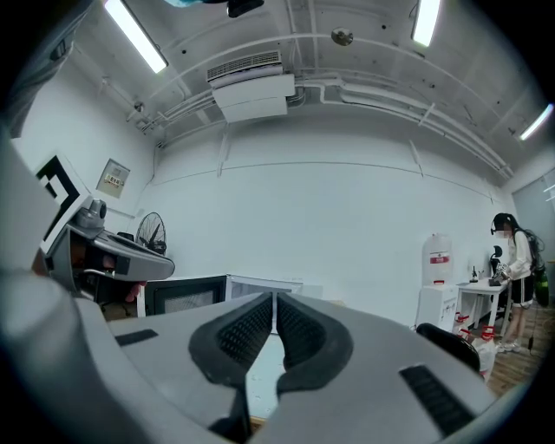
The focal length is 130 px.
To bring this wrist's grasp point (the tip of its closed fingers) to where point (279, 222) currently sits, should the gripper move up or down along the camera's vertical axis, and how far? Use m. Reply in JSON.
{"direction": "up", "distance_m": 0.081}

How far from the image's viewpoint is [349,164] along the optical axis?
123.9 cm

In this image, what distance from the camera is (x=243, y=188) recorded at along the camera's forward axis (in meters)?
1.378

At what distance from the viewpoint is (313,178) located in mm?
1268

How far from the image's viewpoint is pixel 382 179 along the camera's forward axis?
1134 mm

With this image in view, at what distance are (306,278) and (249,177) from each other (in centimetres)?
119.3

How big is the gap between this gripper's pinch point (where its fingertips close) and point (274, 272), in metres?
1.071

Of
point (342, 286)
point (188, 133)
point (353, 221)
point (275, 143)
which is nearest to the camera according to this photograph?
point (342, 286)

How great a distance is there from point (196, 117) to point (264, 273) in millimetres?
2527

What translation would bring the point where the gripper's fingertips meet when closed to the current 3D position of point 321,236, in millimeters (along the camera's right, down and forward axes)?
(390, 42, 1011)

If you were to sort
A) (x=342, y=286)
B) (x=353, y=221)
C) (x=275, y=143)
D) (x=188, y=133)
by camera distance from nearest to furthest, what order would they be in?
1. (x=342, y=286)
2. (x=353, y=221)
3. (x=275, y=143)
4. (x=188, y=133)

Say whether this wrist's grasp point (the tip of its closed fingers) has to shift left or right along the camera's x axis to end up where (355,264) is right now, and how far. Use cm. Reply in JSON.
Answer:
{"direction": "right", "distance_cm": 67.8}

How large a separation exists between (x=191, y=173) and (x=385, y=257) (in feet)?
8.195

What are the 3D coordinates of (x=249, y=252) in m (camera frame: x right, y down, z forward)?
(-0.264, 0.255, 1.196)

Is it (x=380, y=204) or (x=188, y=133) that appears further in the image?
(x=188, y=133)

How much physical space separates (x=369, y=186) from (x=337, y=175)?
1.148ft

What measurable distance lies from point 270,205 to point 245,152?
84.8 cm

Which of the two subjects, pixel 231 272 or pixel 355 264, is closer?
pixel 355 264

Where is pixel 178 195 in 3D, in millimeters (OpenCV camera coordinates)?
(-1395, -421, 1561)

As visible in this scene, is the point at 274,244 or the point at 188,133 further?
the point at 188,133

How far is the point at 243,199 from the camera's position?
1.345m

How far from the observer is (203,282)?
0.419 m

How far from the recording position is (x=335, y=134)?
1.369m

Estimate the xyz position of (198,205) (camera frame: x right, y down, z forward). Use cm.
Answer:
(-96.7, -24.9, 144.7)

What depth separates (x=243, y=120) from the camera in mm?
1718

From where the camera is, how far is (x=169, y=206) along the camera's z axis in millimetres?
1554

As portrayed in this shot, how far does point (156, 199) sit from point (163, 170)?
1.864ft
